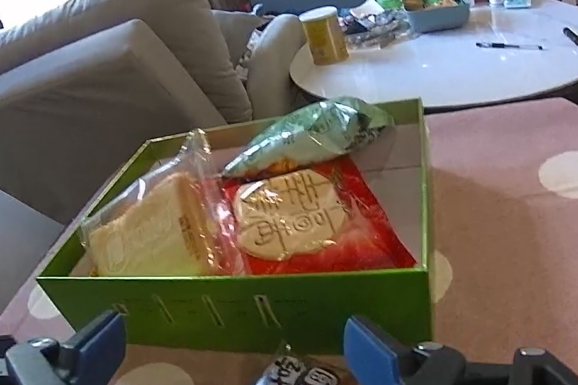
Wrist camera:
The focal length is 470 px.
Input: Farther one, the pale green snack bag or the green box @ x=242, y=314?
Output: pale green snack bag
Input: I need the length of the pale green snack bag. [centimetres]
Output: 13
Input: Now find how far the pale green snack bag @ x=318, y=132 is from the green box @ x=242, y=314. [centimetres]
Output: 15
